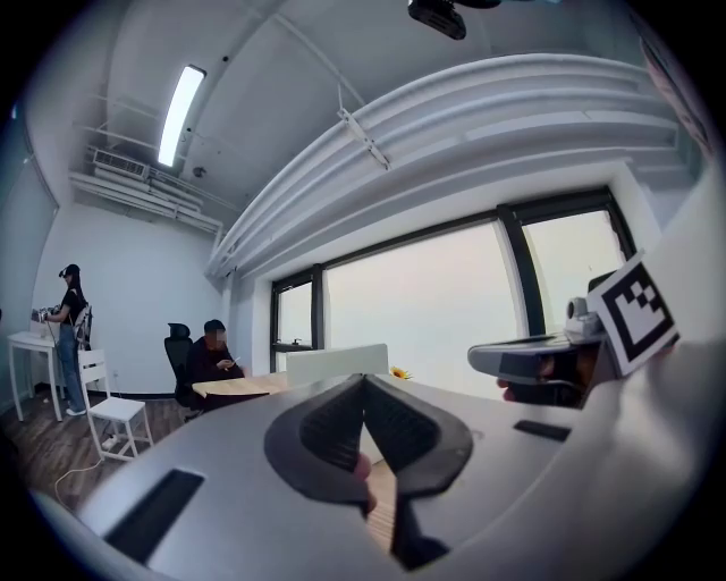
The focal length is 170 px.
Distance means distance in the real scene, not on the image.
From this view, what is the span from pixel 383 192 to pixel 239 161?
220.1 centimetres

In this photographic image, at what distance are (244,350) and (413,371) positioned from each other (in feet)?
7.07

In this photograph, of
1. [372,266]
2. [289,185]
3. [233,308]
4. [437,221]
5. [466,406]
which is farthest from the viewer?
[233,308]

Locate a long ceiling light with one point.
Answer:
(179, 112)

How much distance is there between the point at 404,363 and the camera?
120.7 cm

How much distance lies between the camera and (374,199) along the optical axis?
3.778 feet

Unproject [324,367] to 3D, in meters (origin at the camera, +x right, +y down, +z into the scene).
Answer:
(-0.077, 0.160, 0.336)

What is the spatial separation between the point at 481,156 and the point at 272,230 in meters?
1.69

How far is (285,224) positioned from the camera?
1344 mm

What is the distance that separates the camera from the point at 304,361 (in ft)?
1.05

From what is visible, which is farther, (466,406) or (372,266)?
(372,266)

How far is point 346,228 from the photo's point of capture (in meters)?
1.26

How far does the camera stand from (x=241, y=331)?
84.58 inches

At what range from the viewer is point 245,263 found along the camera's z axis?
7.291 feet

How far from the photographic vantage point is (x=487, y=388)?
864 mm

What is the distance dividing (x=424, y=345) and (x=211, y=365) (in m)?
1.84

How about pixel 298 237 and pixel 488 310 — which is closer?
pixel 488 310

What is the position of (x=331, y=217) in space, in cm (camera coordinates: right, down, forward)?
(-25.6, -61.8, 136.8)
